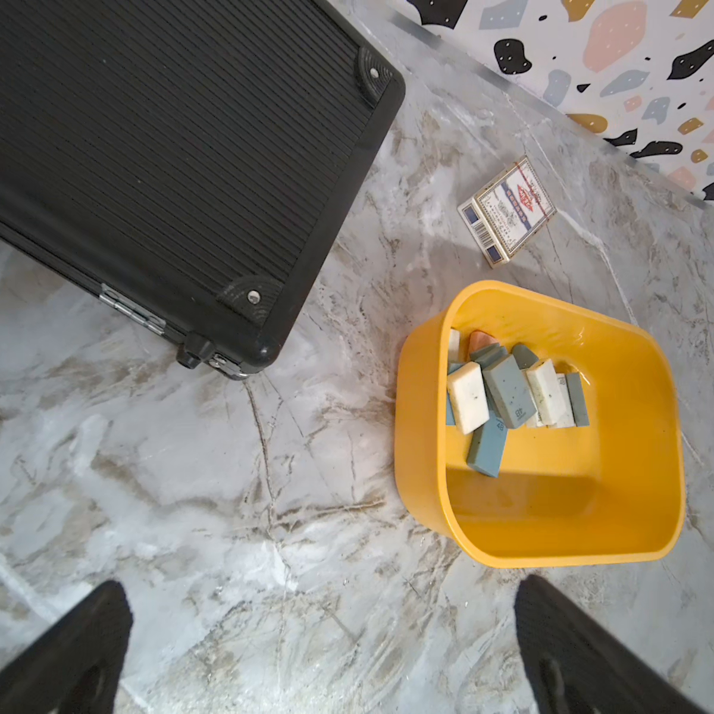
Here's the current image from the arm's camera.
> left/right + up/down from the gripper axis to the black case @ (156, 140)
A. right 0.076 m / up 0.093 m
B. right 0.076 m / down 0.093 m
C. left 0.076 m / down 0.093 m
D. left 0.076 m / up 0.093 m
D. left 0.076 m / up 0.093 m
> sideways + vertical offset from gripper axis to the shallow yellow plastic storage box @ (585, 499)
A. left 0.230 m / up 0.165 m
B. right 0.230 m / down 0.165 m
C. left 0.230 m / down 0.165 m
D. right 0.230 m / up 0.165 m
B. right 0.230 m / down 0.165 m
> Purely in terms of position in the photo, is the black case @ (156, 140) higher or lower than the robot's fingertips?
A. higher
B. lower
A. higher
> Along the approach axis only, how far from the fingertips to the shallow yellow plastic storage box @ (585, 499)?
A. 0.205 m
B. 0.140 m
A. 0.205 m
